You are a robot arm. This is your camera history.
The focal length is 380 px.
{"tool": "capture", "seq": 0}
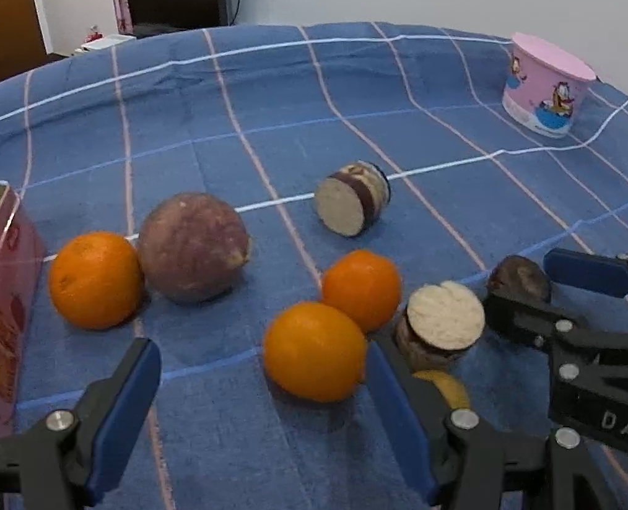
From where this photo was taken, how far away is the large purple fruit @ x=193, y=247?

~5.6 inches

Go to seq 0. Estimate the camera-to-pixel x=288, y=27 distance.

~12.5 inches

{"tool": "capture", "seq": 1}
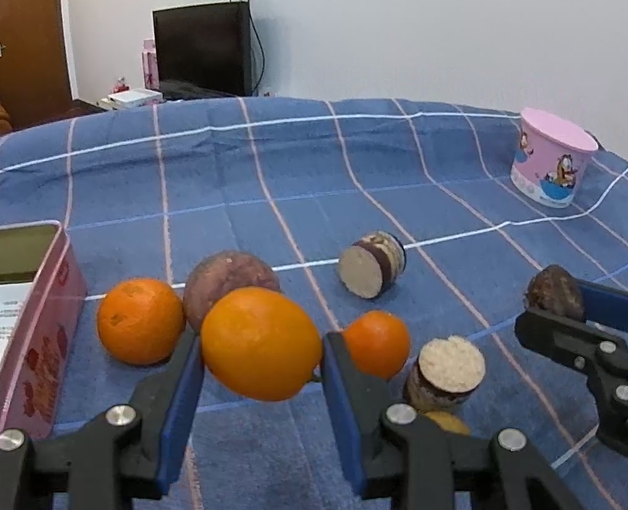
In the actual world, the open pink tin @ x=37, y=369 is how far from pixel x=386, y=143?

~14.1 inches

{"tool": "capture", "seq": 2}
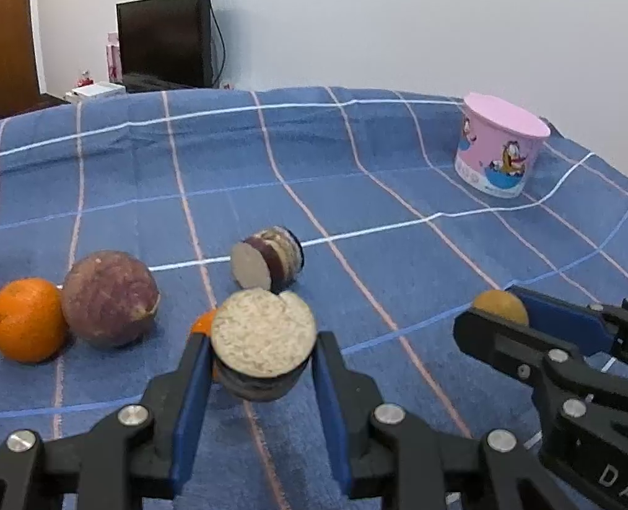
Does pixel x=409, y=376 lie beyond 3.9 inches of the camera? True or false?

true

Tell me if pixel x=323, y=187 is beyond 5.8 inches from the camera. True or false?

true

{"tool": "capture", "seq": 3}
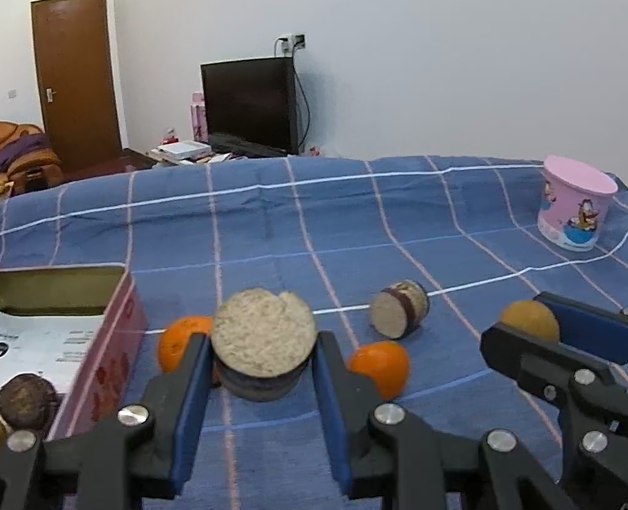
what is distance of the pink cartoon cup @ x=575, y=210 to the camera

~13.7 inches

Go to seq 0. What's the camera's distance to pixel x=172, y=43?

~11.2 inches

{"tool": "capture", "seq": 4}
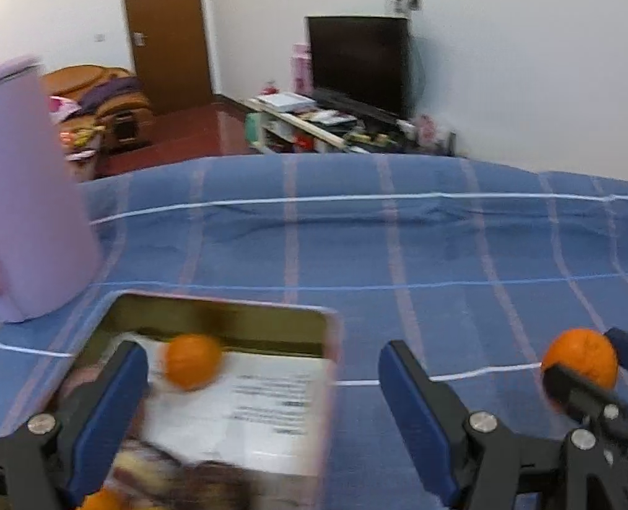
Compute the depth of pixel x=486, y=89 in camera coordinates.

~48.0 inches

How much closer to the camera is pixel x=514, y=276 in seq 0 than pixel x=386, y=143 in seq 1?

8.5 inches

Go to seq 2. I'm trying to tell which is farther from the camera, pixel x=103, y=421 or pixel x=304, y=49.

pixel x=304, y=49

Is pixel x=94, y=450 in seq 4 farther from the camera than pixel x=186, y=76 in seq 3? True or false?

false

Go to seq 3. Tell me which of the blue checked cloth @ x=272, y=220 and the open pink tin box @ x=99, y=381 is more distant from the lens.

the blue checked cloth

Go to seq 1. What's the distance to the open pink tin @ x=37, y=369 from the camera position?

~5.1 inches

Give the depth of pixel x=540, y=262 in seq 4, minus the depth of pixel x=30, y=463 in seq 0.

10.6 inches

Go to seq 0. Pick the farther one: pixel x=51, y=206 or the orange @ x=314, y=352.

pixel x=51, y=206

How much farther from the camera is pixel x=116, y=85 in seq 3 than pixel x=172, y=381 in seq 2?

134.9 inches

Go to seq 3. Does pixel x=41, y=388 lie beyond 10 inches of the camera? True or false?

false

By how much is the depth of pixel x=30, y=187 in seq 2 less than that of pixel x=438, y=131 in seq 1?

5.3 inches

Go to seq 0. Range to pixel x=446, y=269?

~7.6 inches

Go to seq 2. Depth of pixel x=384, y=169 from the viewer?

~14.8 inches

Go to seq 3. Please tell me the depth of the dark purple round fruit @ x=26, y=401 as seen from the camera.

~5.8 inches

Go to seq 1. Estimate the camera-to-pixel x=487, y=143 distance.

~16.4 inches

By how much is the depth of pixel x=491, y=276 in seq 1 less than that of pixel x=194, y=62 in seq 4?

133.5 inches

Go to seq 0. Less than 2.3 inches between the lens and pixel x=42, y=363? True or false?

false

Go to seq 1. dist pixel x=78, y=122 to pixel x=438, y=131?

~15.2 inches

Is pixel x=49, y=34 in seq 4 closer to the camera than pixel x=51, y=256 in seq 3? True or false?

false

